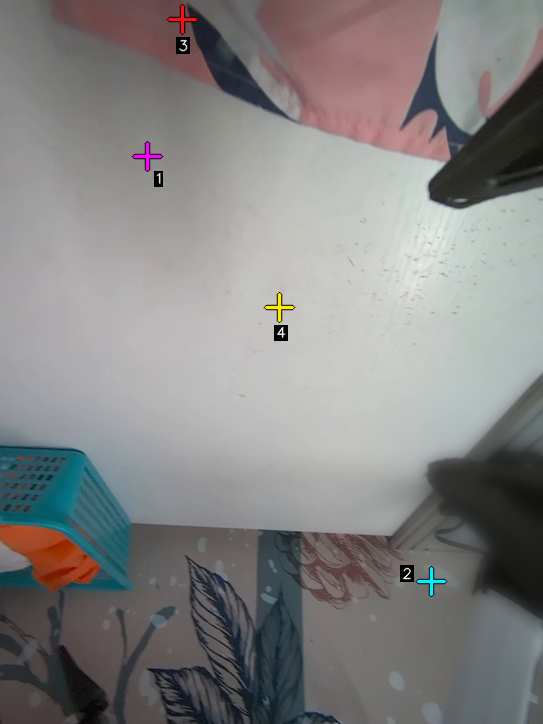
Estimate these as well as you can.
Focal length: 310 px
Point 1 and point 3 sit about 7 cm from each other.
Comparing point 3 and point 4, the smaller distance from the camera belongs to point 3.
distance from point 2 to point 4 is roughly 71 cm
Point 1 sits 18 cm from the camera.
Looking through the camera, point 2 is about 68 cm away.
